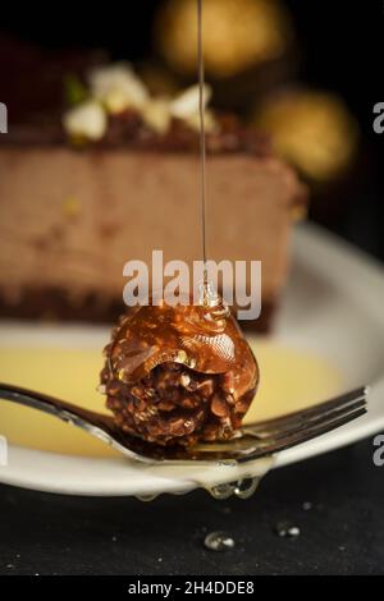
the nut covered truffle at (179, 374) measured width	1 in.
estimated width of the blurred golden sphere at (310, 132)	1 in.
3D distance between the nut covered truffle at (179, 374) and the blurred golden sphere at (310, 132)	7 in.
